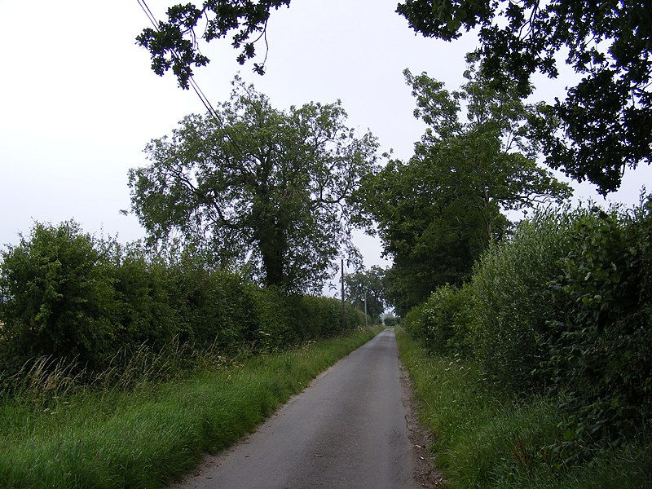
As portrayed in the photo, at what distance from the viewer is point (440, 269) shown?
27.5m

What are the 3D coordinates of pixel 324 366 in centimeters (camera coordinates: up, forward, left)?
(-464, 1864, 5)

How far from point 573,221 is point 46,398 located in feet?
25.0

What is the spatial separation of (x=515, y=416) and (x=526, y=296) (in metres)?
1.68

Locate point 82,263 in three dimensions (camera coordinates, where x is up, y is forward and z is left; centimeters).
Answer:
(-32, 818, 406)

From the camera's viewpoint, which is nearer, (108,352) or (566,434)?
(566,434)

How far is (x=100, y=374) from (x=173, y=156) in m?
20.2

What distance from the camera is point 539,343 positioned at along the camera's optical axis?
5.69 metres

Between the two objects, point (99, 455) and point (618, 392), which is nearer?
point (618, 392)

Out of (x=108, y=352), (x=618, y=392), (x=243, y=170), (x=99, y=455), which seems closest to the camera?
(x=618, y=392)

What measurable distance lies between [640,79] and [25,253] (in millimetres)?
8523

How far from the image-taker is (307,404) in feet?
35.9

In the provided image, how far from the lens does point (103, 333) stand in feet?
27.4

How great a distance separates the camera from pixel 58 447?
4.87m

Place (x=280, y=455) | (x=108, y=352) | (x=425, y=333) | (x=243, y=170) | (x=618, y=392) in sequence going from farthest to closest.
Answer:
(x=243, y=170) > (x=425, y=333) > (x=108, y=352) > (x=280, y=455) > (x=618, y=392)

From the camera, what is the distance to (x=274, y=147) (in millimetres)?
26516

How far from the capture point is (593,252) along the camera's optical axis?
4.26 metres

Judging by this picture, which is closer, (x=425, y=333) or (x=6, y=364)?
(x=6, y=364)

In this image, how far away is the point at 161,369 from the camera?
32.8 ft

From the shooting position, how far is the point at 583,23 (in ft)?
17.9

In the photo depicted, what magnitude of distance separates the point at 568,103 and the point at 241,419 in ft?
21.8

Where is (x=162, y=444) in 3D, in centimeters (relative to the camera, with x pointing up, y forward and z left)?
(-233, 570, 190)

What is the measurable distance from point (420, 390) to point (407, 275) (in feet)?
61.1
